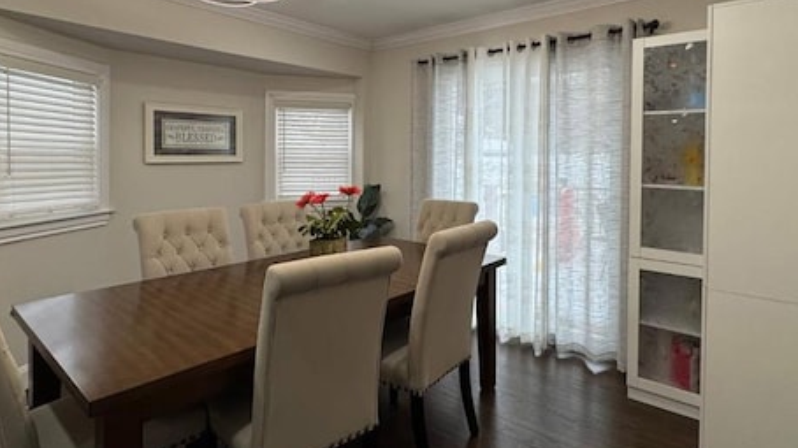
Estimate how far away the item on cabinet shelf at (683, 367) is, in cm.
274.6
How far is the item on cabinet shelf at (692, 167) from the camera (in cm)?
273.2
